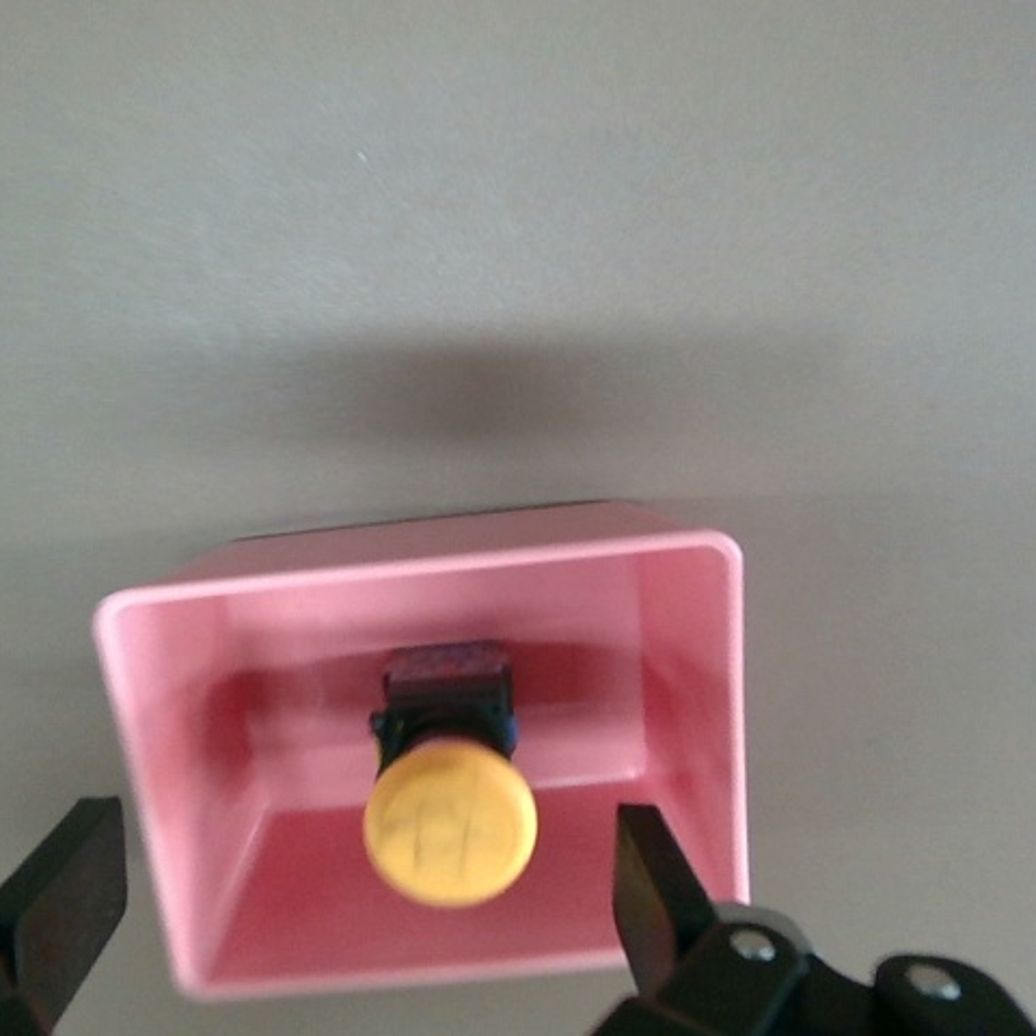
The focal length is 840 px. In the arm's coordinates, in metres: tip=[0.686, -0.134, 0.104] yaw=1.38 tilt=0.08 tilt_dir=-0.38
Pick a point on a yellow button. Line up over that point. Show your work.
Yellow button: at (454, 810)
Where the gripper would land: (392, 709)
Offset right in the image ≈ 0.015 m
Offset up in the image ≈ -0.009 m
Image right, in the arm's axes = (cos(yaw), sin(yaw)) = (cos(1.38), sin(1.38)) = (0.190, 0.982)
Image up, in the arm's axes = (-sin(yaw), cos(yaw)) = (-0.982, 0.190)
Move = offset right · image right + offset up · image up = 0.015 · (0.190, 0.982) + (-0.009) · (-0.982, 0.190) = (0.012, 0.013) m
Goal = tip + move = (0.686, -0.134) + (0.012, 0.013) = (0.698, -0.121) m
Length of the move = √(0.012² + 0.013²) = 0.018 m
Already lined up (within 0.02 m)? 0.018 < 0.02, so yes
